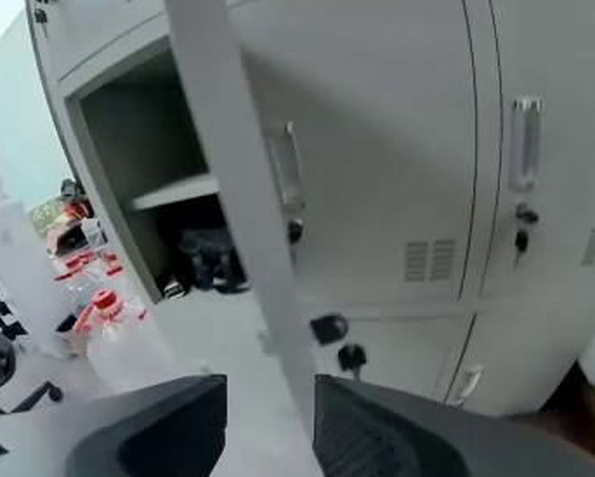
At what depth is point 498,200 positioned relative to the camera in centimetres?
27.7

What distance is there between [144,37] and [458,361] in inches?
26.88

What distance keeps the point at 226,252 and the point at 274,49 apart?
0.309 metres

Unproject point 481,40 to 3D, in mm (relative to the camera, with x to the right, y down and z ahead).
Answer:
(192, -203, 208)

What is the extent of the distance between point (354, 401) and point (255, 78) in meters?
0.303

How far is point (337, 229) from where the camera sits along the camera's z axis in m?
0.333

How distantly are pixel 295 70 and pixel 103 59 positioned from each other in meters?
0.270

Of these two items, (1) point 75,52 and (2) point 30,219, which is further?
(2) point 30,219

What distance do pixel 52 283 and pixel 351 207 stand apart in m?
1.531

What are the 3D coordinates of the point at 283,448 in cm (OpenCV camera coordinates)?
(-2.2, 46.8, 48.7)

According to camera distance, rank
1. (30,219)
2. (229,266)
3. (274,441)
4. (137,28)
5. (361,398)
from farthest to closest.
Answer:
1. (30,219)
2. (274,441)
3. (229,266)
4. (137,28)
5. (361,398)

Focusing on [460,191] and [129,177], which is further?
[129,177]

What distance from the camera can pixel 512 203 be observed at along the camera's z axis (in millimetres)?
275

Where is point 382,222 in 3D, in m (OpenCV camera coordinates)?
(0.105, -0.019, 0.318)

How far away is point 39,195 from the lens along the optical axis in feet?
4.526

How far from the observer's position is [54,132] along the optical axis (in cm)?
112.0

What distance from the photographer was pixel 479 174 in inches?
10.65

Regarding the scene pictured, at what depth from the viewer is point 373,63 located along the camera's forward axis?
0.788ft

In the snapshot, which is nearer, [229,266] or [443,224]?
[443,224]

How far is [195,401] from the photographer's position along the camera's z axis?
73mm

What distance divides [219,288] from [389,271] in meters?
0.299

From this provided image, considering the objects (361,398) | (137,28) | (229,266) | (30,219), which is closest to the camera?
(361,398)

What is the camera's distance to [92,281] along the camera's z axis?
94.1 cm
